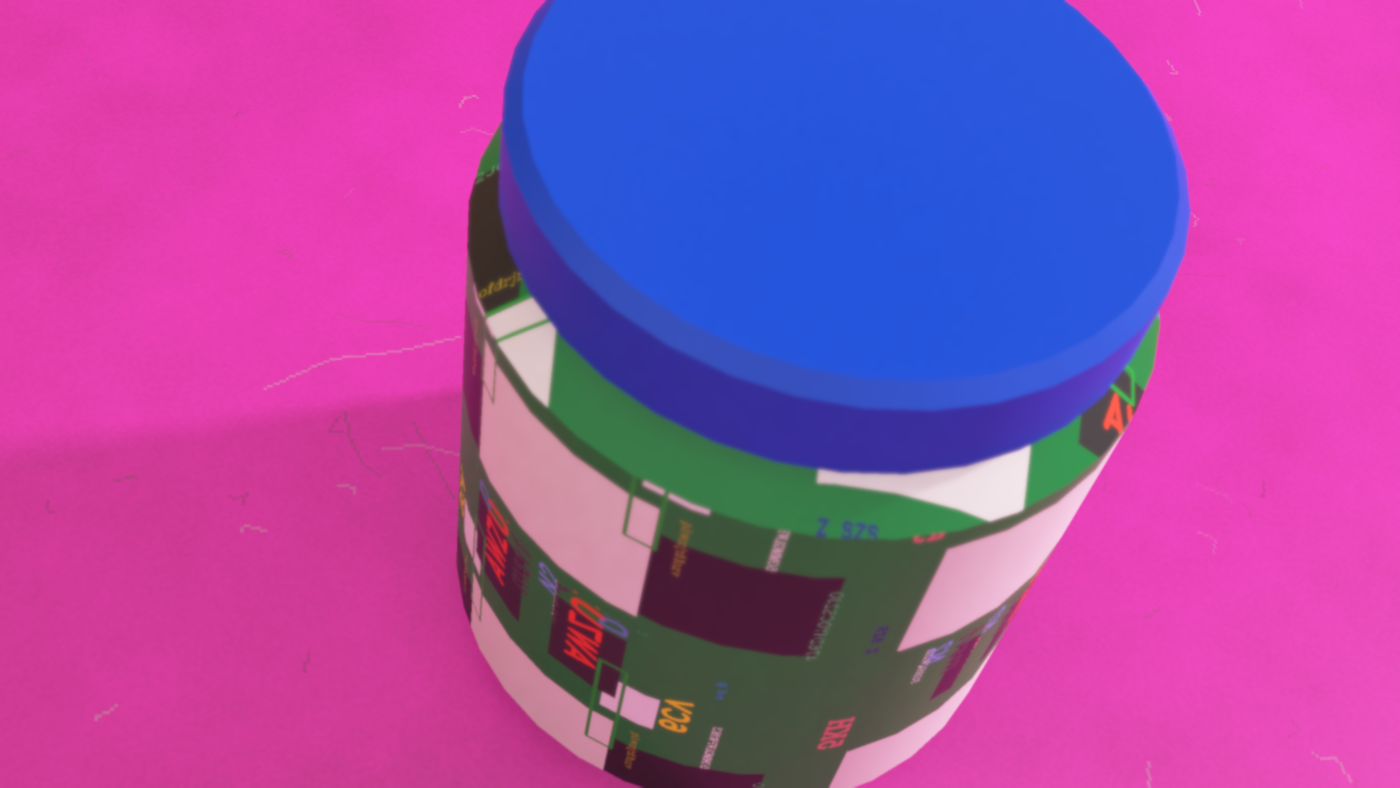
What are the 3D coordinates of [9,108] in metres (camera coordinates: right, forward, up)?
(-0.123, 0.286, 0.051)

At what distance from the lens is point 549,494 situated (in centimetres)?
18.0

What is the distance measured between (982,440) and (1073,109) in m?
0.043

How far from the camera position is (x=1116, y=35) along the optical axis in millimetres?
342

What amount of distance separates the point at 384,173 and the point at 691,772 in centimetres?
13.1

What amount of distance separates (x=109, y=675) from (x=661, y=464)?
104 mm

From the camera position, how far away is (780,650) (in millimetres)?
184

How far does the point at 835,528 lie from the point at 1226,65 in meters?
0.219

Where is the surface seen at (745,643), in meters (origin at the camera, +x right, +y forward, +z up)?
(0.005, 0.183, -0.028)

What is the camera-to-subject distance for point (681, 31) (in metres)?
0.178

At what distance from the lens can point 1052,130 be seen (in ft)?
0.579

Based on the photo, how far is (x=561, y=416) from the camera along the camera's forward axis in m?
0.168

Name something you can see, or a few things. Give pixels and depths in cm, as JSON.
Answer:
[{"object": "jar", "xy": [794, 364], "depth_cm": 15.1}]

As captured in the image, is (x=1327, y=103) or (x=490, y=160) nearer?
(x=490, y=160)

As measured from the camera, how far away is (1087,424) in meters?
0.174

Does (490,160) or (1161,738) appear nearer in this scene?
(490,160)

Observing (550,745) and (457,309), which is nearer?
(550,745)

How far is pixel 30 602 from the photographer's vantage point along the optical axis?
230mm
